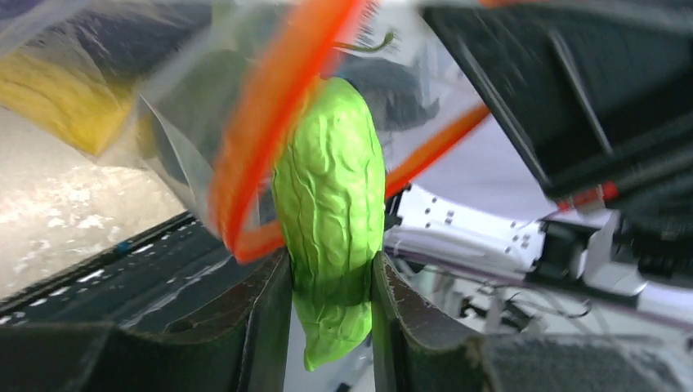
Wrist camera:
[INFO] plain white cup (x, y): Can't see any plain white cup.
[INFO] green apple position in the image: Not in this picture.
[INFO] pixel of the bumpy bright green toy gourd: 330,221
